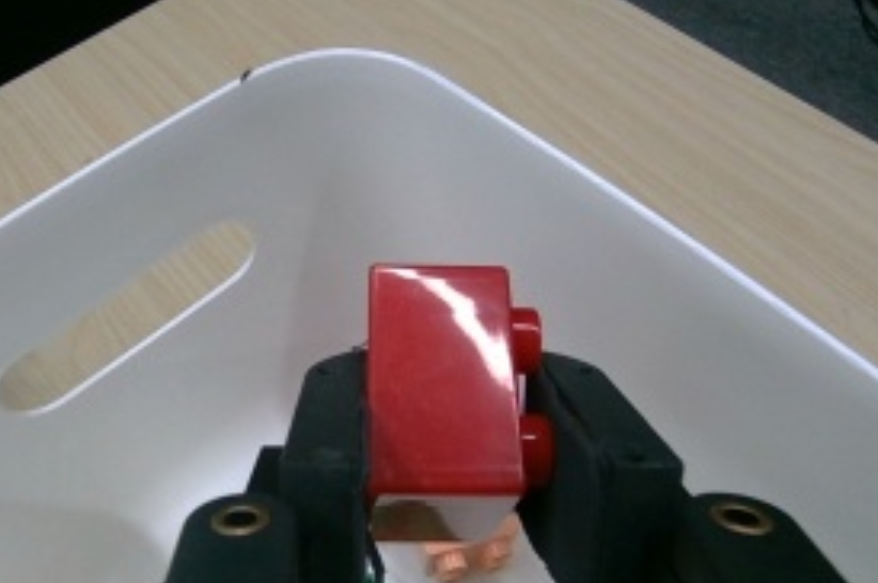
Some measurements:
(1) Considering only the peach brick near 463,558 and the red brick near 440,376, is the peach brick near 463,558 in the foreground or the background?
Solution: the background
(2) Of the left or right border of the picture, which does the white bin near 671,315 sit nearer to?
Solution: right
